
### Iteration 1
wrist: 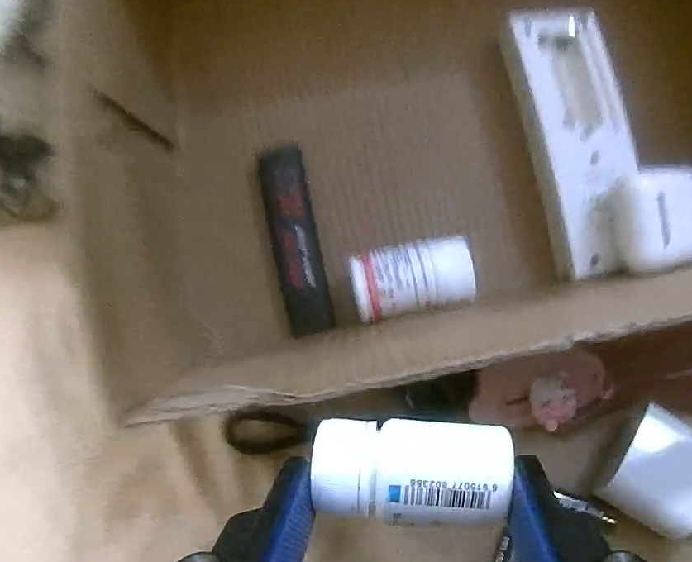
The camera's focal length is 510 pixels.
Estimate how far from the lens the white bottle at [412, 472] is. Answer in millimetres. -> Approximately 106 millimeters.
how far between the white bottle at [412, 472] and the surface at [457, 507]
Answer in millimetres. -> Best guess: 13 millimeters.

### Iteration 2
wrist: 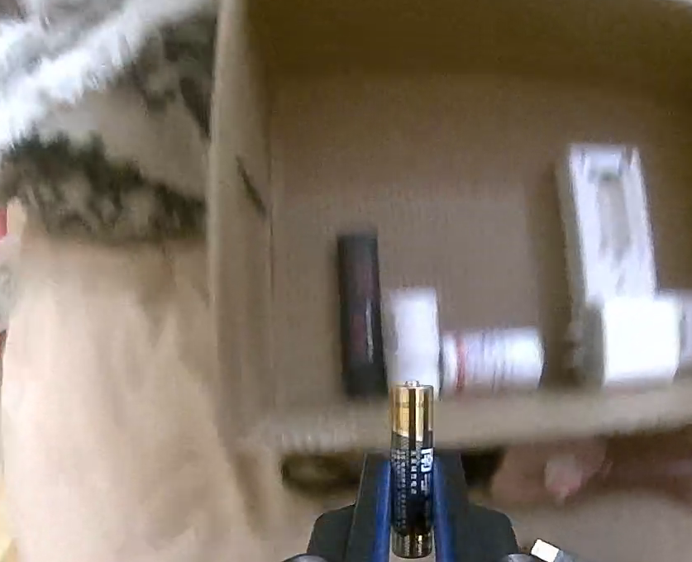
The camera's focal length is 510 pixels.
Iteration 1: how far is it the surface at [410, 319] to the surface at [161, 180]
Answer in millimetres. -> Looks like 118 millimeters.
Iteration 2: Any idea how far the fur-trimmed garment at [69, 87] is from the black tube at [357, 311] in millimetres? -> 211 millimeters
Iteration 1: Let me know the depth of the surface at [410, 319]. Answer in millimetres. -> Maybe 186 millimeters.
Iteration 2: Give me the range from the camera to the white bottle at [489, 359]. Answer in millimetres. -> Roughly 238 millimeters.
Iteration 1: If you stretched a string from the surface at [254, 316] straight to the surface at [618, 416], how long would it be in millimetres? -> Around 158 millimeters.
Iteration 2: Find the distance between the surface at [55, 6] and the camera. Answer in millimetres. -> It's roughly 287 millimeters from the lens.
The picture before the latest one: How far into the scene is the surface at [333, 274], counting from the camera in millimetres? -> I'd say 213 millimeters.
